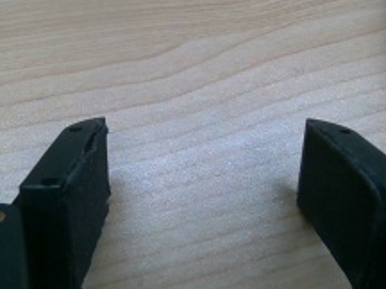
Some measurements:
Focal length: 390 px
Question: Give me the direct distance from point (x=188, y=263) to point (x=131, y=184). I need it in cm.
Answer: ~2.7 centimetres

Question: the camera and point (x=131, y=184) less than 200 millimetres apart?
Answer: Yes

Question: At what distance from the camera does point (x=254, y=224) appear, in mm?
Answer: ~109 millimetres

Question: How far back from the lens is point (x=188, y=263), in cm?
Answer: ~10.3 centimetres

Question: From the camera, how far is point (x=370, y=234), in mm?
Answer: ~69 millimetres

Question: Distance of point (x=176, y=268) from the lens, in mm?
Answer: ~102 millimetres

